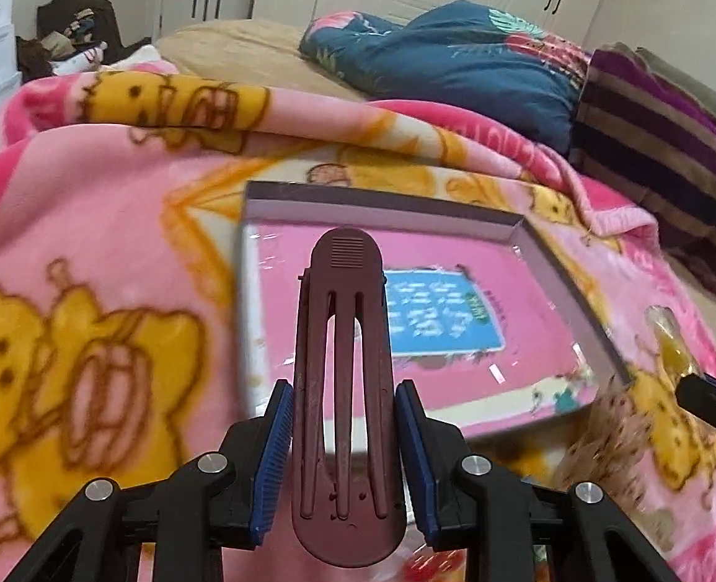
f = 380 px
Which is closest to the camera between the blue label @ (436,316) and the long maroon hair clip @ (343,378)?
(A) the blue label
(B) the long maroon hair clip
(B) the long maroon hair clip
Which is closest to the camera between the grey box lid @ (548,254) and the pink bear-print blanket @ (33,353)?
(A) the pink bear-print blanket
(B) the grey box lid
(A) the pink bear-print blanket
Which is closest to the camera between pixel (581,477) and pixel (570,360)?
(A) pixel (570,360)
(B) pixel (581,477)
(B) pixel (581,477)
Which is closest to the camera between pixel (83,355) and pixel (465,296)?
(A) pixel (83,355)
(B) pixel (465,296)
(A) pixel (83,355)
